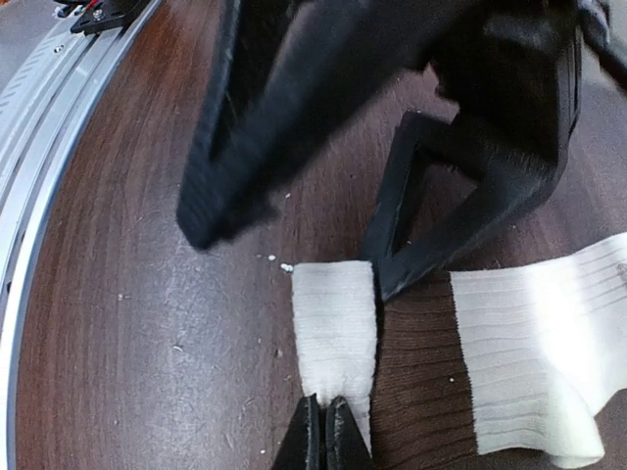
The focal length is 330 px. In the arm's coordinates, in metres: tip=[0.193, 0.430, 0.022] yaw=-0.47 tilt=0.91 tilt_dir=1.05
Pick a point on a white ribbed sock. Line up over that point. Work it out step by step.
White ribbed sock: pixel (334, 293)
Where the gripper would land: (321, 409)
Gap right in the image ≈ 0.005 m
Gap up in the image ≈ 0.041 m
Image right, in the arm's axes = (cos(yaw), sin(yaw)) = (cos(-0.47), sin(-0.47)) = (0.892, -0.453)
Image up, in the arm's axes = (-sin(yaw), cos(yaw)) = (0.453, 0.892)
Move = gap right * image right + gap up * image up = 0.005 * (0.892, -0.453) + 0.041 * (0.453, 0.892) = (0.023, 0.034) m
New position = tip + move = (0.193, 0.430) + (0.023, 0.034) = (0.216, 0.464) m
Distance to move = sqrt(0.023^2 + 0.034^2) = 0.041 m
Lined up before moving (within 0.02 m)? 0.041 >= 0.02, so no
